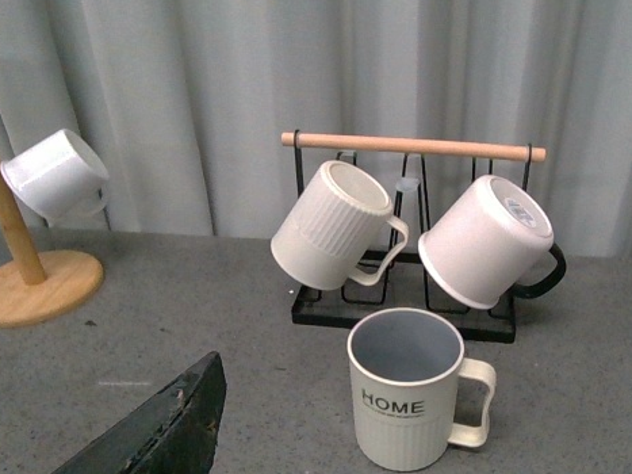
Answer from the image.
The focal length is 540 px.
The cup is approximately 3.9 inches in width.
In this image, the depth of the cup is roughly 14.3 inches.
